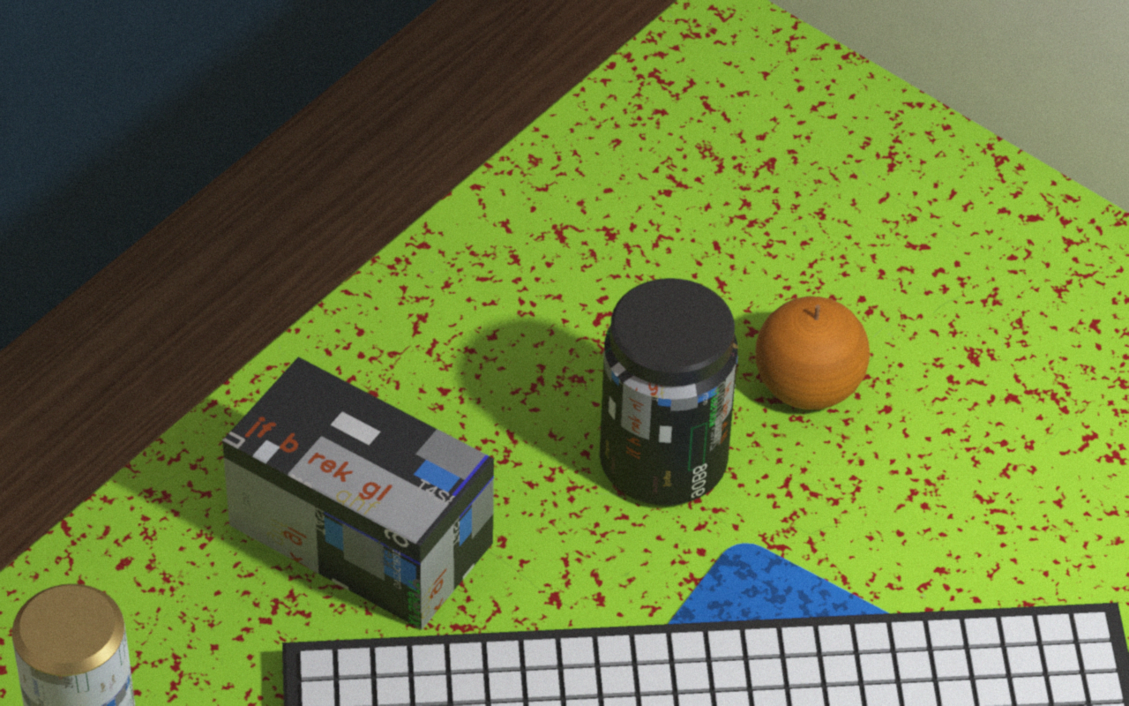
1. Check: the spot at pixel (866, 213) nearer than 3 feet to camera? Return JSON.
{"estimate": false}
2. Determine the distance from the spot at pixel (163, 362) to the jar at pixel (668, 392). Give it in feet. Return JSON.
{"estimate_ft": 3.7}
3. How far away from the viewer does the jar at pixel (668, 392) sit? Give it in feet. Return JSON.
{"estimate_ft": 6.0}
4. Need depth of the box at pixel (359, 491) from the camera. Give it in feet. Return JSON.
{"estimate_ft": 5.9}
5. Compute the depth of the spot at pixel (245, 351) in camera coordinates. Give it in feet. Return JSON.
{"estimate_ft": 9.5}
